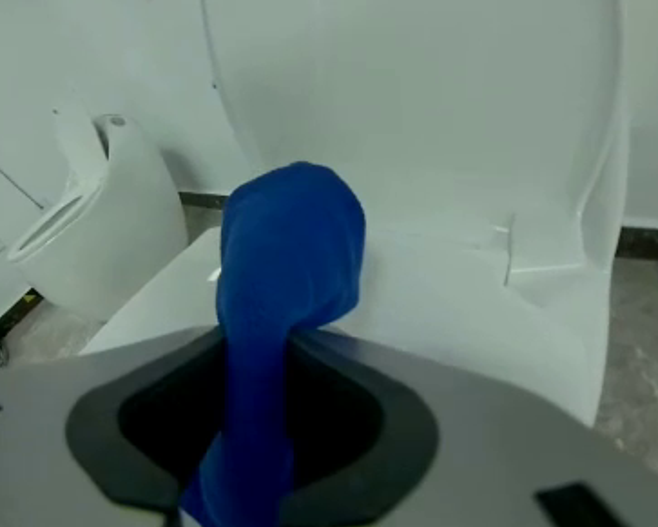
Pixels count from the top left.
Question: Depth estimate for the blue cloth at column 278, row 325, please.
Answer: 0.10m

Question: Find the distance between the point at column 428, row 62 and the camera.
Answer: 0.16m

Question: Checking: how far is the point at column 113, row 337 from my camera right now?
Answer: 0.21m

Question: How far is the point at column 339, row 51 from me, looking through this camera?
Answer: 0.18m

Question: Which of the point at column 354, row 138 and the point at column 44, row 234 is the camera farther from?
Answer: The point at column 44, row 234

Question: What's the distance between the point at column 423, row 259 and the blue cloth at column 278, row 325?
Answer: 0.12m

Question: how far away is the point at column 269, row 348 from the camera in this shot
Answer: 0.10m

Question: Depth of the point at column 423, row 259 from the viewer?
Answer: 0.19m

